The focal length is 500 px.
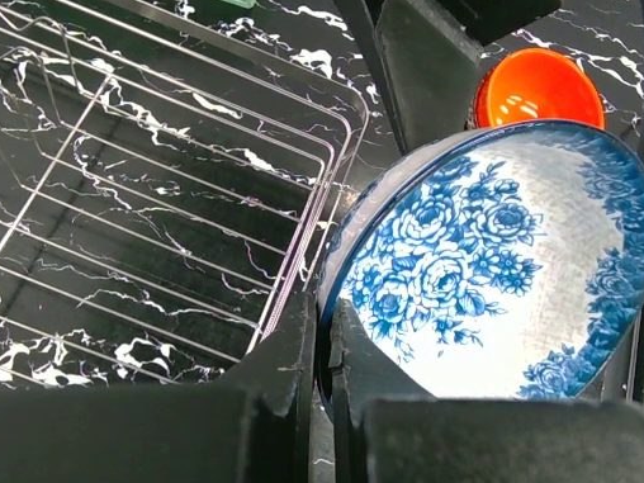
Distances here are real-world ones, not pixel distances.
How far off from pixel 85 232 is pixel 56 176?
0.180 feet

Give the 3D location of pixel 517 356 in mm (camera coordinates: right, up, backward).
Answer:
(70, -41, -175)

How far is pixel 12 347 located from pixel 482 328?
343 millimetres

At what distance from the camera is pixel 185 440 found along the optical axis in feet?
0.124

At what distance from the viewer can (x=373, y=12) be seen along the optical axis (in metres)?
0.188

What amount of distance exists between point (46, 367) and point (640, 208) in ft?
1.251

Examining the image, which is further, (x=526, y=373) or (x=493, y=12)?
(x=493, y=12)

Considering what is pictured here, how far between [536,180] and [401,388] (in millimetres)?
98

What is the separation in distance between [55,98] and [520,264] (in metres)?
0.414

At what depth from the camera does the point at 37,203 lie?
39.7 cm

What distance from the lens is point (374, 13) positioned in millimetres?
188

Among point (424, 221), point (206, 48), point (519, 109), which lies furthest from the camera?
point (206, 48)

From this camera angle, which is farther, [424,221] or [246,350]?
[246,350]

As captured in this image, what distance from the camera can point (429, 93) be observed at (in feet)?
0.628

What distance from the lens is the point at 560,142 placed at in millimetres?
138

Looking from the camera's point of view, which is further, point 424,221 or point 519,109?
point 519,109

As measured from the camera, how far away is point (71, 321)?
37.4 centimetres

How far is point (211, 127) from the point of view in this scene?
44.2 centimetres

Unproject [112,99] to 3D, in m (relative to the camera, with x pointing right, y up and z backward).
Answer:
(-0.183, 0.124, -0.434)

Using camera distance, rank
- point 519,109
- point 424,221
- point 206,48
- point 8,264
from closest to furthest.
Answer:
point 424,221 < point 8,264 < point 519,109 < point 206,48

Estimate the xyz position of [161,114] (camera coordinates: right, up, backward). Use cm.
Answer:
(-14.1, 11.1, -43.8)

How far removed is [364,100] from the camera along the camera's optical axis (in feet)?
1.555

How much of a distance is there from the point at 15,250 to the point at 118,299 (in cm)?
8.8
